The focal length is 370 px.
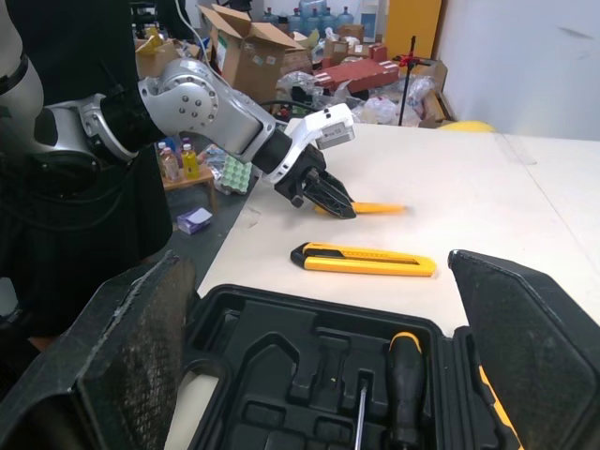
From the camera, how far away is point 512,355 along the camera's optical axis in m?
0.073

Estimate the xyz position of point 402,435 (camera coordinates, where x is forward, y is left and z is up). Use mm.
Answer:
(217, -60, -123)

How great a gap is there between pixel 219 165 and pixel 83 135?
4.416 feet

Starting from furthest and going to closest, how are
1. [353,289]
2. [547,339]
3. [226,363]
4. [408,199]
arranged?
[408,199]
[353,289]
[226,363]
[547,339]

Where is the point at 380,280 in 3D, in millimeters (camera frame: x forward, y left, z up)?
(338, -72, -49)

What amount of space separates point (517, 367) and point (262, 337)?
0.221 m

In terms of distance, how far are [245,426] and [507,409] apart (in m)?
0.194

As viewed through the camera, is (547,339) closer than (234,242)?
Yes

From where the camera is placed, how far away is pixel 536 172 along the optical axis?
1.726 ft

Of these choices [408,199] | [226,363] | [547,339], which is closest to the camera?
[547,339]

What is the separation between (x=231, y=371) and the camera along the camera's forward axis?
24.8cm

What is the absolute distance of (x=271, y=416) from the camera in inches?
9.37

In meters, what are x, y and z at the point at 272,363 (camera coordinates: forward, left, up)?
(0.266, 0.021, -0.098)

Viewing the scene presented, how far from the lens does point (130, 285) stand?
0.237 ft

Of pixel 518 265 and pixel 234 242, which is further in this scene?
pixel 234 242

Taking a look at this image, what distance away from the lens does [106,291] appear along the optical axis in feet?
0.230

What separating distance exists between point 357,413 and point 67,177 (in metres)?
0.313

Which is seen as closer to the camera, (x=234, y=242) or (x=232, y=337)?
(x=232, y=337)

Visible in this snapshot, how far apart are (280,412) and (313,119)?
292 mm

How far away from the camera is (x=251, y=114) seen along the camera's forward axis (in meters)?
0.365

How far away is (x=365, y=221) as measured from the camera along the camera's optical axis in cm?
41.6

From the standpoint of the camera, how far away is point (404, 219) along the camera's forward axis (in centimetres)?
41.9

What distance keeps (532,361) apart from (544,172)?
56.4 cm
